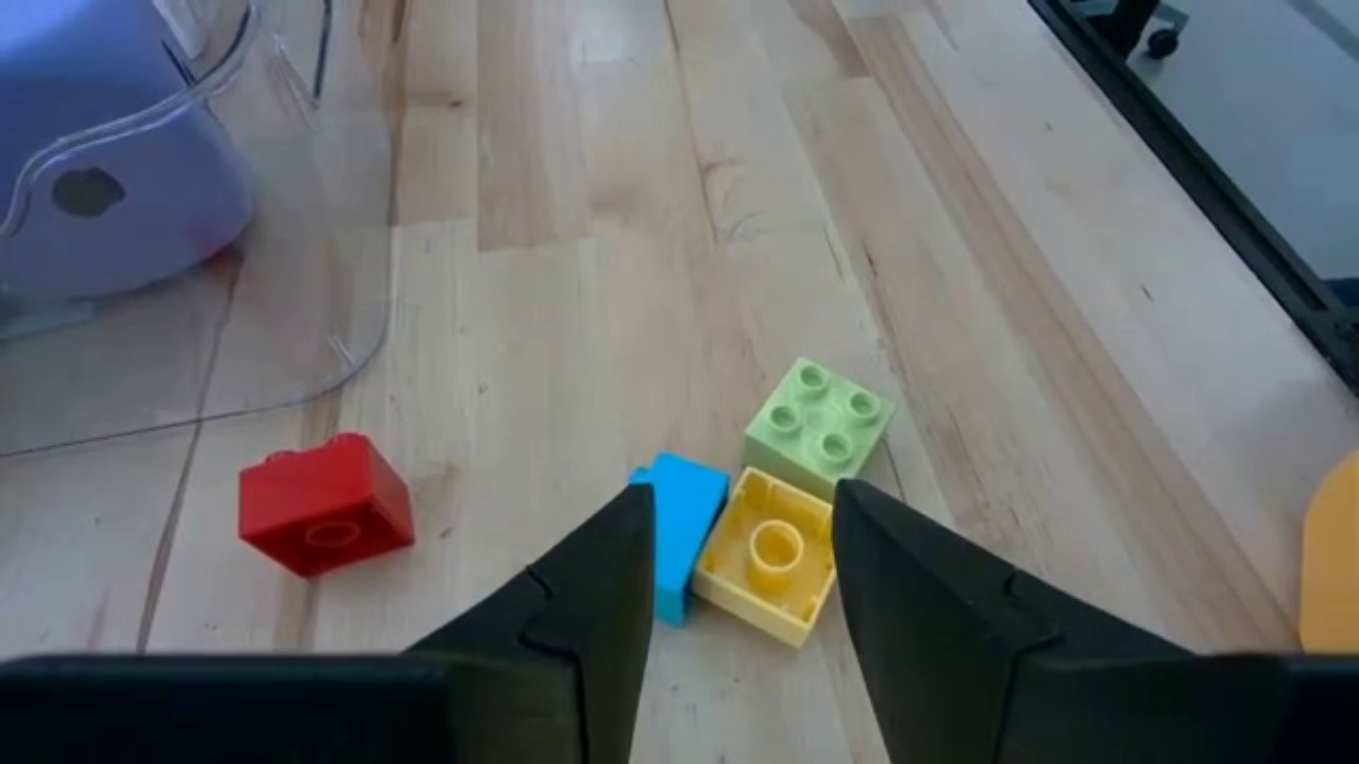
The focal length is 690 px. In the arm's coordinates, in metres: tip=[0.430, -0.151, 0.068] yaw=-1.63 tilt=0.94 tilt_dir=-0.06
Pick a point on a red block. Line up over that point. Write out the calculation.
Red block: at (323, 495)
Going straight down, the gripper lands at: (725, 639)
Offset right in the image ≈ -0.100 m
Offset up in the image ≈ 0.027 m
Image right, in the arm's axes = (cos(yaw), sin(yaw)) = (cos(-1.63), sin(-1.63)) = (-0.059, -0.998)
Image up, in the arm's axes = (-sin(yaw), cos(yaw)) = (0.998, -0.059)
Move = offset right × image right + offset up × image up = -0.100 × (-0.059, -0.998) + 0.027 × (0.998, -0.059) = (0.033, 0.098) m
New position = tip + move = (0.430, -0.151) + (0.033, 0.098) = (0.463, -0.053) m
Length of the move = √(0.033² + 0.098²) = 0.103 m
Already lined up (within 0.02 m)? 0.103 ≥ 0.02, so no
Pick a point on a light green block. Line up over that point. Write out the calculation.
Light green block: at (814, 433)
Going straight down, the gripper lands at: (725, 639)
Offset right in the image ≈ 0.025 m
Offset up in the image ≈ 0.050 m
Image right, in the arm's axes = (cos(yaw), sin(yaw)) = (cos(-1.63), sin(-1.63)) = (-0.059, -0.998)
Image up, in the arm's axes = (-sin(yaw), cos(yaw)) = (0.998, -0.059)
Move = offset right × image right + offset up × image up = 0.025 × (-0.059, -0.998) + 0.050 × (0.998, -0.059) = (0.048, -0.028) m
New position = tip + move = (0.430, -0.151) + (0.048, -0.028) = (0.478, -0.179) m
Length of the move = √(0.048² + (-0.028)²) = 0.056 m
Already lined up (within 0.02 m)? 0.056 ≥ 0.02, so no
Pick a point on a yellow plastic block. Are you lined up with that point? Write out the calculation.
Yellow plastic block: at (767, 563)
Going straight down, the gripper lands at: (725, 639)
Offset right in the image ≈ 0.010 m
Offset up in the image ≈ 0.015 m
Image right, in the arm's axes = (cos(yaw), sin(yaw)) = (cos(-1.63), sin(-1.63)) = (-0.059, -0.998)
Image up, in the arm's axes = (-sin(yaw), cos(yaw)) = (0.998, -0.059)
Move = offset right × image right + offset up × image up = 0.010 × (-0.059, -0.998) + 0.015 × (0.998, -0.059) = (0.014, -0.011) m
New position = tip + move = (0.430, -0.151) + (0.014, -0.011) = (0.444, -0.162) m
Length of the move = √(0.014² + (-0.011)²) = 0.018 m
Lined up (within 0.02 m)? 0.018 < 0.02, so yes
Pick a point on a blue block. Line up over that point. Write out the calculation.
Blue block: at (686, 484)
Going straight down, the gripper lands at: (725, 639)
Offset right in the image ≈ -0.010 m
Offset up in the image ≈ 0.029 m
Image right, in the arm's axes = (cos(yaw), sin(yaw)) = (cos(-1.63), sin(-1.63)) = (-0.059, -0.998)
Image up, in the arm's axes = (-sin(yaw), cos(yaw)) = (0.998, -0.059)
Move = offset right × image right + offset up × image up = -0.010 × (-0.059, -0.998) + 0.029 × (0.998, -0.059) = (0.030, 0.008) m
New position = tip + move = (0.430, -0.151) + (0.030, 0.008) = (0.460, -0.143) m
Length of the move = √(0.030² + 0.008²) = 0.031 m
Already lined up (within 0.02 m)? 0.031 ≥ 0.02, so no
